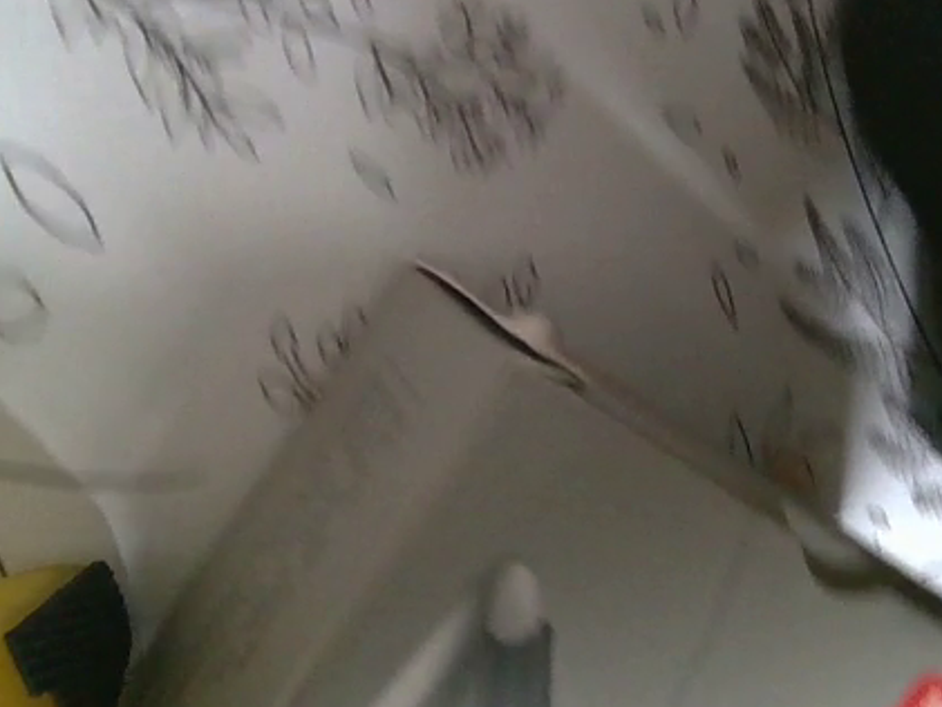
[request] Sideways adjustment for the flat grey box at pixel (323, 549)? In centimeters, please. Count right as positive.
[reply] -2.0
